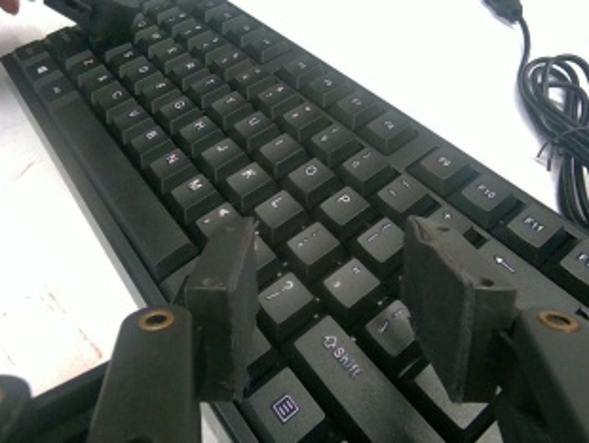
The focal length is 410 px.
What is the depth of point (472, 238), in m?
0.138
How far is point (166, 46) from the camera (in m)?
0.216
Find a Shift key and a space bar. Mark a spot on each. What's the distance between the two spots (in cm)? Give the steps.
Shift key: pixel (382, 423), depth ≈ 10.6 cm
Space bar: pixel (164, 248), depth ≈ 14.3 cm
Gap across the image ≈ 8.0 cm
Depth gap = 14.3 − 10.6 = 3.7 cm
Total distance = √(gap across the image² + depth gap²) = √(8.0² + 3.7²) = 8.8 cm
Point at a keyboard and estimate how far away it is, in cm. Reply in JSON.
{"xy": [209, 128], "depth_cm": 17.6}
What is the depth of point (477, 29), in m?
0.247
